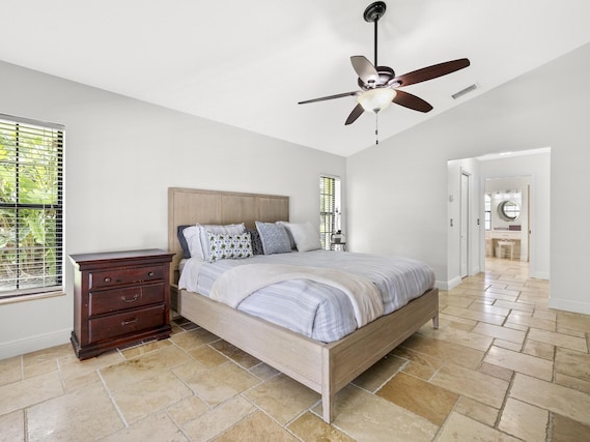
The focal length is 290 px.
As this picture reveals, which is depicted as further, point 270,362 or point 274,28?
point 274,28

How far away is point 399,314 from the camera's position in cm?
246

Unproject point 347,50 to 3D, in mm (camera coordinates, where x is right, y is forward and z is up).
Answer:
(529, 2949, 1734)

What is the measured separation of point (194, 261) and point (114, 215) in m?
0.97

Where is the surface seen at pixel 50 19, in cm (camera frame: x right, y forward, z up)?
(-176, 200, 145)

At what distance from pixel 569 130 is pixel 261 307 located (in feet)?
14.8

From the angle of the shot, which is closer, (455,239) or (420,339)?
(420,339)

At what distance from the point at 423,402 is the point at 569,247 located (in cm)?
345

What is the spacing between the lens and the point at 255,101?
3600mm

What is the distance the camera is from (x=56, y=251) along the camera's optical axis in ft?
8.76

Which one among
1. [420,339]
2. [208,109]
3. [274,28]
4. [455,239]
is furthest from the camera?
[455,239]

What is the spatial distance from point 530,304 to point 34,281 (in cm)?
587

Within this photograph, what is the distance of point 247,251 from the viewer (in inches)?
130

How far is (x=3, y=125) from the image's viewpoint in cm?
242

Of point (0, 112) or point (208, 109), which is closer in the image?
point (0, 112)

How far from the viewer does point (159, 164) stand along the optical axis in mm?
3326

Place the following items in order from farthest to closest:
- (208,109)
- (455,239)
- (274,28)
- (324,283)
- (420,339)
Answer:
(455,239)
(208,109)
(420,339)
(274,28)
(324,283)

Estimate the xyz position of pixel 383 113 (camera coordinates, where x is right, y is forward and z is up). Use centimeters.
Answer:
(135, 450, 166)

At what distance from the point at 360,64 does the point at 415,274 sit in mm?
1934

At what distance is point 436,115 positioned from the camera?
4.88 meters

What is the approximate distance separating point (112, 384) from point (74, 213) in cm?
165

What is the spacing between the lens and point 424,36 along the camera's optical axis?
2.96 meters

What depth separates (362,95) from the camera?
248 cm
